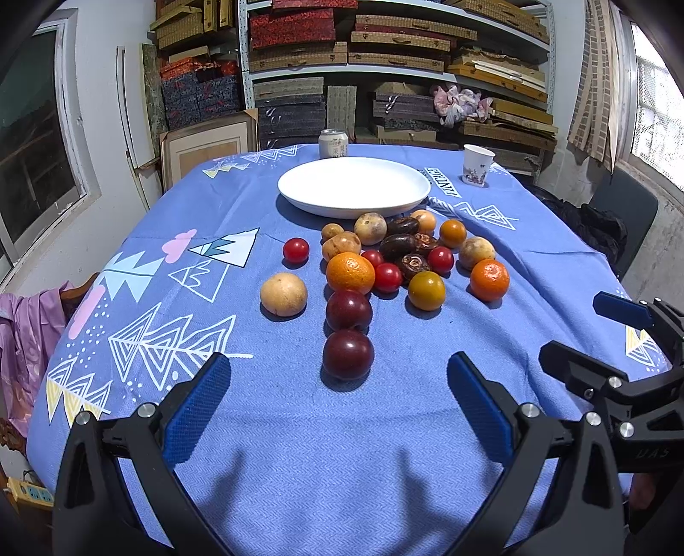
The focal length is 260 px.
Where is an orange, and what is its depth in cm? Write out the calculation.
Pixel: (347, 271)
Opposite edges: (326, 269), (374, 275)
Size in pixels = sqrt((374 - 326)**2 + (275 - 269)**2) = 48 px
Physical size ~ 4.6 cm
Depth = focal length * physical size / size in pixels = 260 * 4.6 / 48 = 24.9 cm
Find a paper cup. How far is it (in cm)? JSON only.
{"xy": [478, 159], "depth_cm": 44.6}
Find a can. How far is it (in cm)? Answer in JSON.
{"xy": [333, 141], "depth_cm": 49.7}
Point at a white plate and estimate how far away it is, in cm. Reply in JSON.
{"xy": [350, 186], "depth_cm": 46.0}
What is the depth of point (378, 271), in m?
0.26
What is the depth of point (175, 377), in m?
0.19
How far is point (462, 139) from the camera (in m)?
1.24
